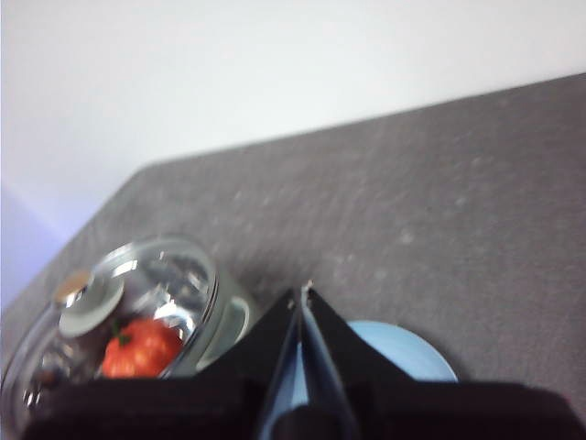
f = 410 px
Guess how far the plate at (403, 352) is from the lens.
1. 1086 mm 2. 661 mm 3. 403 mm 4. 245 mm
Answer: 3
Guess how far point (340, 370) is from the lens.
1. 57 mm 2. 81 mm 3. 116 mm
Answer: 2
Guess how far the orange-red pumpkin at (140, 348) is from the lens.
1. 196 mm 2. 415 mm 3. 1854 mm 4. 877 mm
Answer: 2
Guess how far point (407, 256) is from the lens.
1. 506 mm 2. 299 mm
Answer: 1
